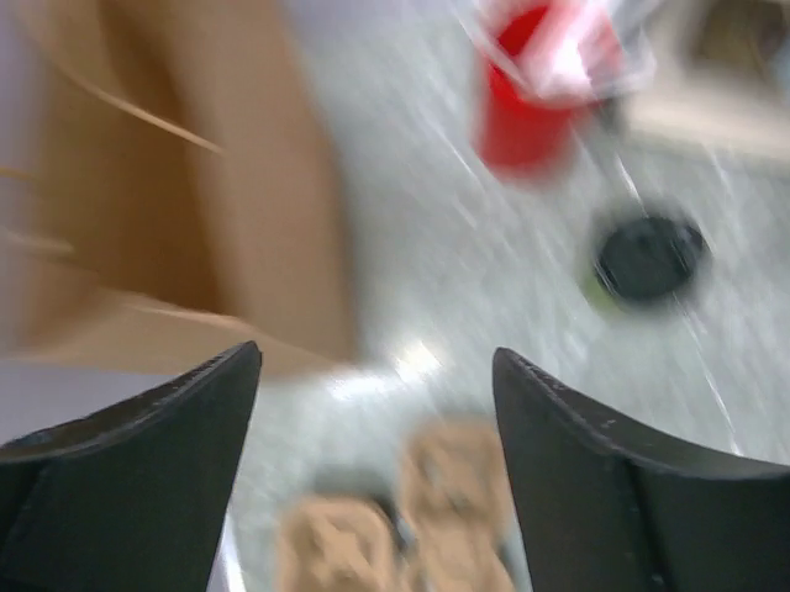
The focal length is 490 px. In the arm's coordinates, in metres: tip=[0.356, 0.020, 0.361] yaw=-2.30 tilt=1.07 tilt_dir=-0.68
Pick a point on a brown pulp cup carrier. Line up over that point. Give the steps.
Brown pulp cup carrier: pixel (336, 545)
Going straight down, the gripper lands at: (421, 380)
Offset right in the image ≈ -0.079 m
Offset up in the image ≈ -0.156 m
Image right, in the arm's axes = (cos(yaw), sin(yaw)) = (cos(-2.30), sin(-2.30)) = (-0.666, -0.746)
Image up, in the arm's axes = (-sin(yaw), cos(yaw)) = (0.746, -0.666)
Move = offset right × image right + offset up × image up = -0.079 × (-0.666, -0.746) + (-0.156) × (0.746, -0.666) = (-0.064, 0.163) m
New position = tip + move = (0.356, 0.020) + (-0.064, 0.163) = (0.292, 0.183) m
Length of the move = √((-0.064)² + 0.163²) = 0.175 m
Lined up already (within 0.02 m)? 0.175 ≥ 0.02, so no
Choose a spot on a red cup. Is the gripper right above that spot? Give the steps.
Red cup: pixel (525, 135)
Going straight down, the gripper lands at: (421, 380)
Offset right in the image ≈ 0.100 m
Offset up in the image ≈ 0.225 m
Image right, in the arm's axes = (cos(yaw), sin(yaw)) = (cos(-2.30), sin(-2.30)) = (-0.666, -0.746)
Image up, in the arm's axes = (-sin(yaw), cos(yaw)) = (0.746, -0.666)
Move = offset right × image right + offset up × image up = 0.100 × (-0.666, -0.746) + 0.225 × (0.746, -0.666) = (0.101, -0.224) m
New position = tip + move = (0.356, 0.020) + (0.101, -0.224) = (0.457, -0.204) m
Length of the move = √(0.101² + (-0.224)²) = 0.246 m
Lined up (within 0.02 m)? 0.246 ≥ 0.02, so no
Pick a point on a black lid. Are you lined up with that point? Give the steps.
Black lid: pixel (651, 255)
Going straight down, the gripper lands at: (421, 380)
Offset right in the image ≈ 0.188 m
Offset up in the image ≈ 0.097 m
Image right, in the arm's axes = (cos(yaw), sin(yaw)) = (cos(-2.30), sin(-2.30)) = (-0.666, -0.746)
Image up, in the arm's axes = (-sin(yaw), cos(yaw)) = (0.746, -0.666)
Move = offset right × image right + offset up × image up = 0.188 × (-0.666, -0.746) + 0.097 × (0.746, -0.666) = (-0.053, -0.205) m
New position = tip + move = (0.356, 0.020) + (-0.053, -0.205) = (0.303, -0.185) m
Length of the move = √((-0.053)² + (-0.205)²) = 0.212 m
Lined up (within 0.02 m)? 0.212 ≥ 0.02, so no
